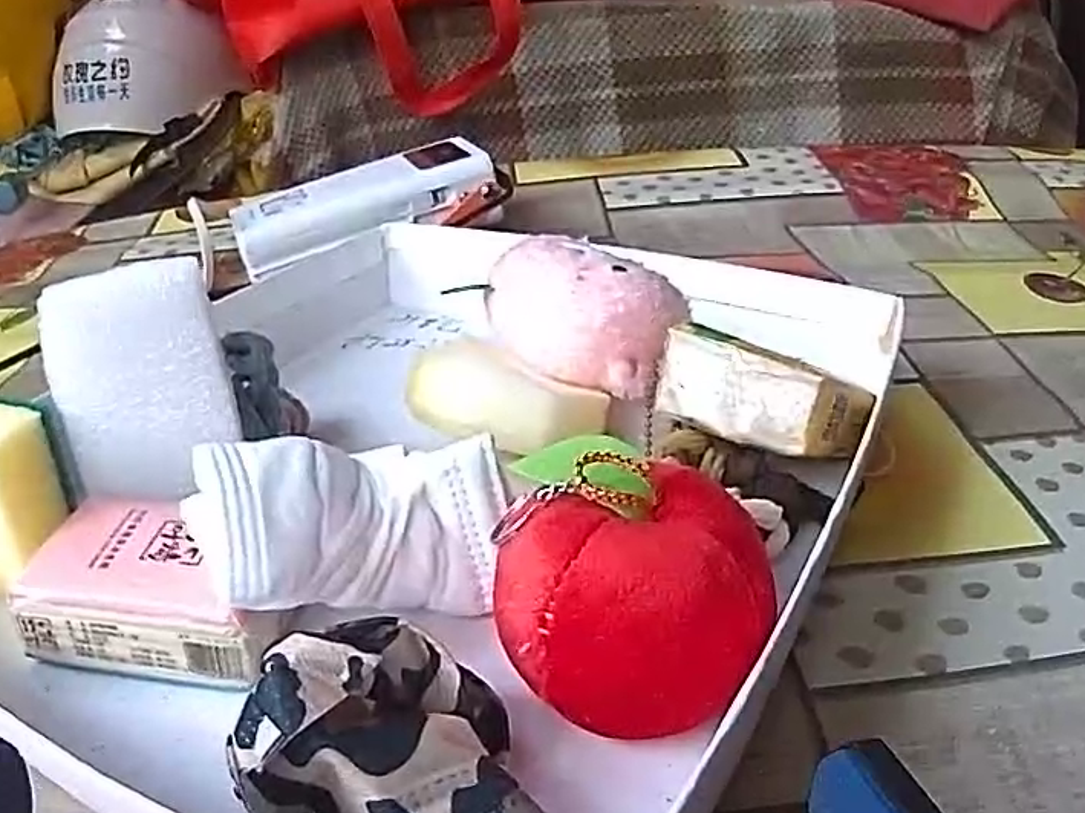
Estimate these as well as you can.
To place a cup beside the white foam block located at <133, 368> on the side away from the rolled white sock located at <343, 519>, should it go right or left of the white foam block located at <133, 368> in the image?
left
Poking the rolled white sock located at <343, 519> so it drifts away from the pink tissue pack: left or right side, as the camera sees it?
left
If a waterline drawn on the image rose steadily from its bottom edge, which of the red plush apple or the white foam block located at <133, 368> would it reach first?
the red plush apple
Mirror this picture across its horizontal midline: is the pink tissue pack now left or right of centre?
left
Reading the picture downward from its upper edge, which comes last, the pink tissue pack or the white foam block located at <133, 368>?
the pink tissue pack
If the camera image were flipped horizontally, on which side of the white foam block located at <133, 368> would the pink plush appear, right or left?
left
